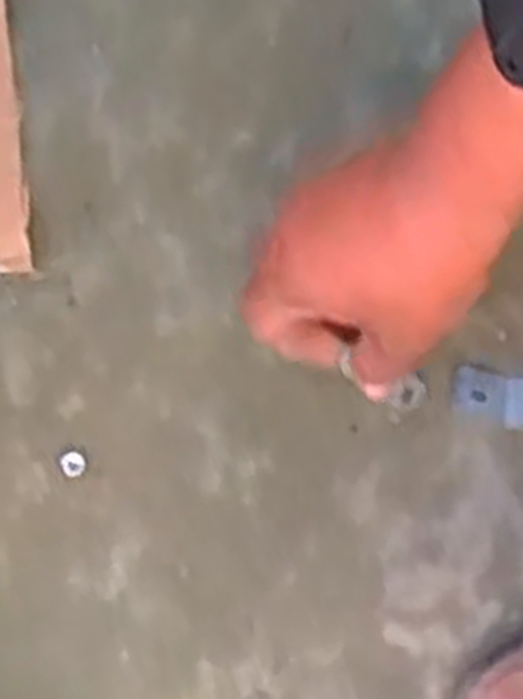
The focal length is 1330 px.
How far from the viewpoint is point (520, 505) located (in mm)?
602

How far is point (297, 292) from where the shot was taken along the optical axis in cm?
53.3

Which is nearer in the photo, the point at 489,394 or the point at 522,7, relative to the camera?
the point at 522,7

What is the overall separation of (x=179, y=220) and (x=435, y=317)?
0.185 metres

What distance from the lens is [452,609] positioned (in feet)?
1.905

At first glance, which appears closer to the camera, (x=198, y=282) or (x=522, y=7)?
(x=522, y=7)

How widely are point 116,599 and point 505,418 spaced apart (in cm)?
19.5

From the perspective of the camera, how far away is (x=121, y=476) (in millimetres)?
601

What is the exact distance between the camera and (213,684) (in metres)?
0.563

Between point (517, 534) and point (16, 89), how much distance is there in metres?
0.323

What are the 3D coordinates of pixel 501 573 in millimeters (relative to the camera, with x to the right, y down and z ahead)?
(106, 99, 588)

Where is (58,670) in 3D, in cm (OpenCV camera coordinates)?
(-8.7, 13.8, 56.4)

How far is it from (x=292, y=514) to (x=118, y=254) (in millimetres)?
153

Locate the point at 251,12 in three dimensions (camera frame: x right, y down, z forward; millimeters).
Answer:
(-6, -175, 709)

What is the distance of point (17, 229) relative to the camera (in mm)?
638

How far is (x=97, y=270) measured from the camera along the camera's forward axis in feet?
2.104

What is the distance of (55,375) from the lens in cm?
61.8

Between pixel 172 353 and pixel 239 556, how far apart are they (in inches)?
4.01

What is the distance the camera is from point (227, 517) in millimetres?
595

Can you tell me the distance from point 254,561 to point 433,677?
9.2 cm
